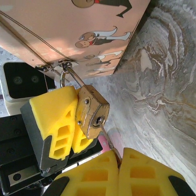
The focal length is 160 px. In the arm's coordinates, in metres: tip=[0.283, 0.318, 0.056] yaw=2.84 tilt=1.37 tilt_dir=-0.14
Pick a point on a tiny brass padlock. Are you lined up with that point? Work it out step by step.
Tiny brass padlock: at (92, 112)
Spot straight below the gripper: (179, 146)
Offset right in the picture ≈ -0.026 m
Offset up in the picture ≈ 0.016 m
Picture right, in the arm's axes = (cos(yaw), sin(yaw)) = (cos(2.84), sin(2.84)) = (-0.955, 0.297)
Picture up, in the arm's axes = (-sin(yaw), cos(yaw)) = (-0.297, -0.955)
Move = offset right * picture right + offset up * picture up = -0.026 * (-0.955, 0.297) + 0.016 * (-0.297, -0.955) = (0.020, -0.023) m
Target = tip + move = (0.283, 0.318) + (0.020, -0.023) = (0.303, 0.295) m
Distance to move = sqrt(0.020^2 + (-0.023)^2) = 0.030 m
Lined up (within 0.02 m)? 0.030 >= 0.02, so no
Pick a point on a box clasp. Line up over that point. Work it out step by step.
Box clasp: at (63, 64)
Spot straight below the gripper: (179, 146)
Offset right in the picture ≈ -0.082 m
Offset up in the picture ≈ 0.029 m
Picture right, in the arm's axes = (cos(yaw), sin(yaw)) = (cos(2.84), sin(2.84)) = (-0.955, 0.297)
Picture up, in the arm's axes = (-sin(yaw), cos(yaw)) = (-0.297, -0.955)
Move = offset right * picture right + offset up * picture up = -0.082 * (-0.955, 0.297) + 0.029 * (-0.297, -0.955) = (0.070, -0.052) m
Target = tip + move = (0.283, 0.318) + (0.070, -0.052) = (0.353, 0.266) m
Distance to move = sqrt(0.070^2 + (-0.052)^2) = 0.087 m
Lined up before moving (within 0.02 m)? 0.087 >= 0.02, so no
